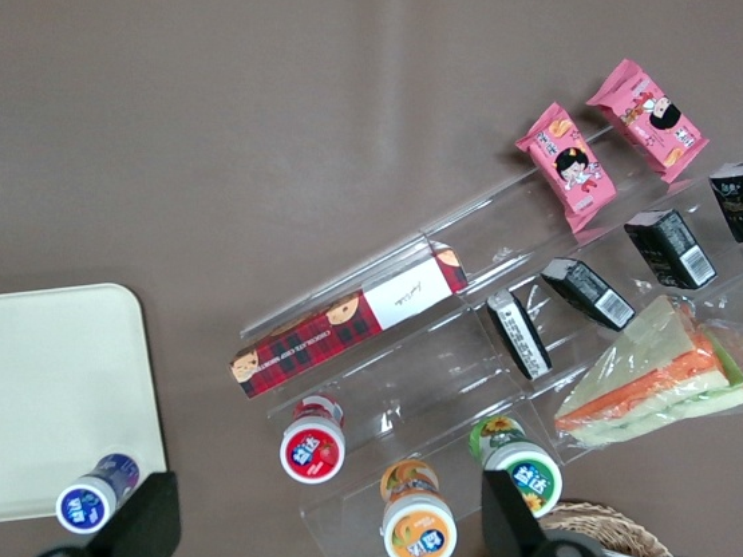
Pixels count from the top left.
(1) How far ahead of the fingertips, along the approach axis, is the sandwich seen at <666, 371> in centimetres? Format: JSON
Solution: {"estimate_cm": 21.6}
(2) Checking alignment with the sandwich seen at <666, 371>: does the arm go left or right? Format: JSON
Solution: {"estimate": "right"}
